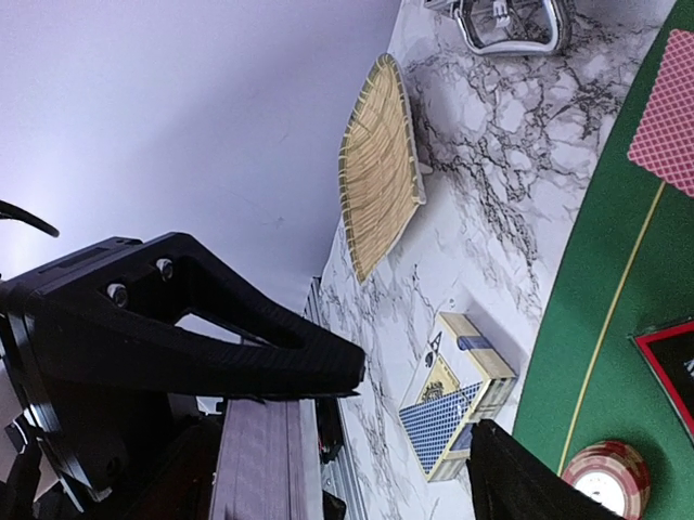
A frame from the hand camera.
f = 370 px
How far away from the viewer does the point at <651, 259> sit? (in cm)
10.8 centimeters
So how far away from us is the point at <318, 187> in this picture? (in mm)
562 millimeters
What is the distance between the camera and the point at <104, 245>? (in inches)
4.5 inches
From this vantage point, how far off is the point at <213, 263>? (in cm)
11.1 centimeters
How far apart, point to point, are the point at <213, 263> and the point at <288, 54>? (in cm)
42.6 centimeters
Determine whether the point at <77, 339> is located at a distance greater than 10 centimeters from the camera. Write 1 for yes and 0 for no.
0
